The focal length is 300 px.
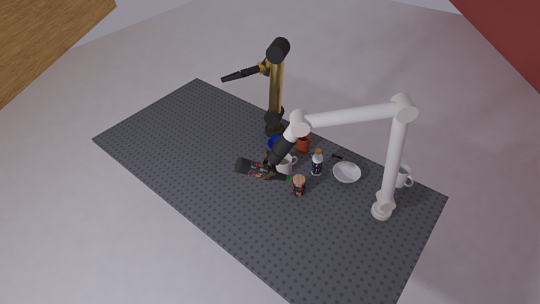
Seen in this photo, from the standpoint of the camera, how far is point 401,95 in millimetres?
965

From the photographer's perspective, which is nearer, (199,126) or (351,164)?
(351,164)

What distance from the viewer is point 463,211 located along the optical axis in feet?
7.259

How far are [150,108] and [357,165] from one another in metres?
1.393

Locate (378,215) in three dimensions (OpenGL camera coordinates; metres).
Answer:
(0.487, -0.284, -1.350)

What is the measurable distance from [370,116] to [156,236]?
1803 mm

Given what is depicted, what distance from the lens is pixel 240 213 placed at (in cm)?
142.7

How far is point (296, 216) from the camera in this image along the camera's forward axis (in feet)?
4.603

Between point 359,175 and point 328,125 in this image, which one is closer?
point 328,125

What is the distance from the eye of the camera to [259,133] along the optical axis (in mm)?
1820

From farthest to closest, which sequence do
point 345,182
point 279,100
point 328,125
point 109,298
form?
1. point 109,298
2. point 279,100
3. point 345,182
4. point 328,125

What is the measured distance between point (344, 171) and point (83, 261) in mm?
1847

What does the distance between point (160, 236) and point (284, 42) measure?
159.7 cm

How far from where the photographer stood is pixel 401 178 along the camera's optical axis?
1.441 m

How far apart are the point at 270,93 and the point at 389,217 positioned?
2.744ft

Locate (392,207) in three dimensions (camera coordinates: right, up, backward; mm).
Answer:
(529, -238, -1302)

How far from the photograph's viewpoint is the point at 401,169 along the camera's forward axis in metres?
1.494

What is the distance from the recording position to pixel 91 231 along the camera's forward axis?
222.4 cm

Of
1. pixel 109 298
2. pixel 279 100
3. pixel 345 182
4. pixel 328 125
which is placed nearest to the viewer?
pixel 328 125

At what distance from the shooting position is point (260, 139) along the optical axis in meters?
1.785

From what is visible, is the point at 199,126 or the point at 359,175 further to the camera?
the point at 199,126

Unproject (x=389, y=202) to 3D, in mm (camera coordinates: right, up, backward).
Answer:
(505, -213, -1280)

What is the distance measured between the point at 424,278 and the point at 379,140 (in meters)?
1.255
